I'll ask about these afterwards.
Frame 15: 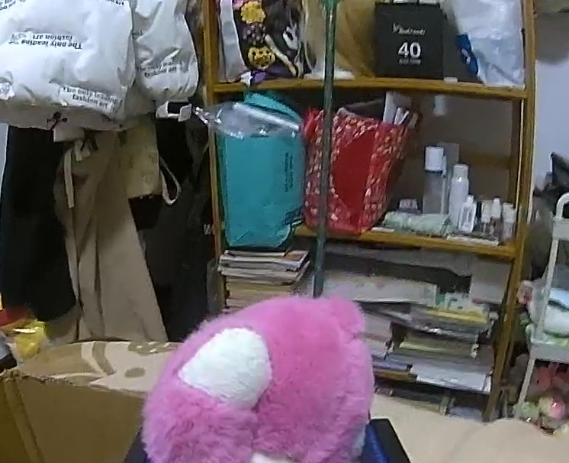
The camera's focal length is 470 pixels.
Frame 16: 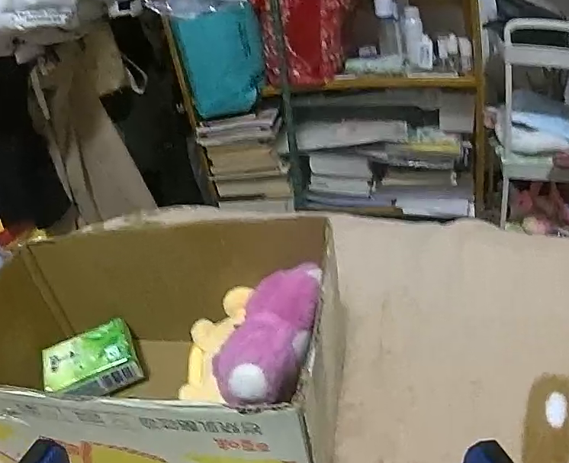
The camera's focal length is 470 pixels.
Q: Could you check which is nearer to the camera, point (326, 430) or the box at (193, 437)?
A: The box at (193, 437) is in front.
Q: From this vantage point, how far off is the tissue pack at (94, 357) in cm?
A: The camera is 32 centimeters from the tissue pack at (94, 357).
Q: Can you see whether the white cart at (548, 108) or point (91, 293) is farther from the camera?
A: My answer is the white cart at (548, 108).
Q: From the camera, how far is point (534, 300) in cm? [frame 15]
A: The camera is 82 centimeters from point (534, 300).
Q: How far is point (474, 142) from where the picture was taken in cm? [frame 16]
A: Estimated at 105 centimeters.
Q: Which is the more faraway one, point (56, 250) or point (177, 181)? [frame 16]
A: Point (177, 181) is farther.
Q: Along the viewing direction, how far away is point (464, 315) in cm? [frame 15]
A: Close to 98 centimeters.
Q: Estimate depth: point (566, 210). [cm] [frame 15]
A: Depth: 71 centimeters.
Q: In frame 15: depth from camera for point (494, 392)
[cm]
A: Estimated at 96 centimeters.
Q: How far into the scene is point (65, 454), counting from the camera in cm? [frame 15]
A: The depth is 27 centimeters.
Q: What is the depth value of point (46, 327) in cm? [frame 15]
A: The depth is 104 centimeters.
